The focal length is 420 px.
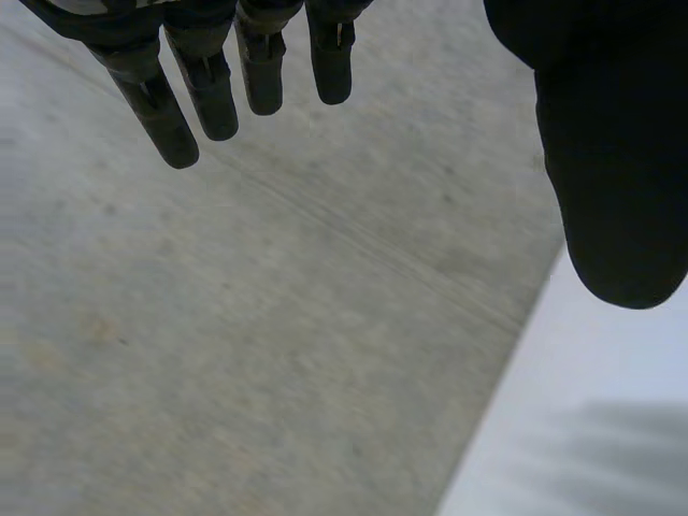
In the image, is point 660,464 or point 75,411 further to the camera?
point 75,411

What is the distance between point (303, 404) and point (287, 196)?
0.795ft

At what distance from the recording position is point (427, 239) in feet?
1.667

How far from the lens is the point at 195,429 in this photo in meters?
0.435

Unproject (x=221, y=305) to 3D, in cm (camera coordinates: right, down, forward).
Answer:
(-13.8, 5.0, 47.2)

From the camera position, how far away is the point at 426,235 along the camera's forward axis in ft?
1.670

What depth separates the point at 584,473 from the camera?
28.6 centimetres

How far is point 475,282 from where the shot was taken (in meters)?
0.496

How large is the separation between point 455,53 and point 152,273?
1.628 ft

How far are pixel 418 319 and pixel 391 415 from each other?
10.8cm

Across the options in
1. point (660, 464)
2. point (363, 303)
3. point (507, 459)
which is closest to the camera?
point (660, 464)

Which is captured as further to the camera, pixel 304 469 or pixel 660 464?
pixel 304 469

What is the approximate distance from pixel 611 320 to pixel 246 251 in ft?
1.217

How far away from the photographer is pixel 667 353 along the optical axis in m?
0.282

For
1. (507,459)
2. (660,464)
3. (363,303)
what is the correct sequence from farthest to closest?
1. (363,303)
2. (507,459)
3. (660,464)

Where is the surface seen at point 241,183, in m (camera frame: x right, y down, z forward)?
(-0.127, -0.096, 0.516)

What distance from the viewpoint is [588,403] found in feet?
1.052

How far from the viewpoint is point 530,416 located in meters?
0.377

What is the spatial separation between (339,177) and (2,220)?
39.6cm

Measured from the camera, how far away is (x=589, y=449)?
29.4 cm

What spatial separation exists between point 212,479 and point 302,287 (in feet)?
0.714

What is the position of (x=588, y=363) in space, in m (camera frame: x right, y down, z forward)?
(0.201, 0.085, 0.346)
